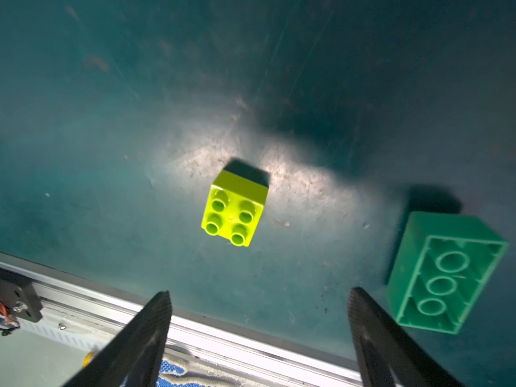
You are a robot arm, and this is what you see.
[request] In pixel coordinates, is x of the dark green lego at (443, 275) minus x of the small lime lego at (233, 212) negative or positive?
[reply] positive
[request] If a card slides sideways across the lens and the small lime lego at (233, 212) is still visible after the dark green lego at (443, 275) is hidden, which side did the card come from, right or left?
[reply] right
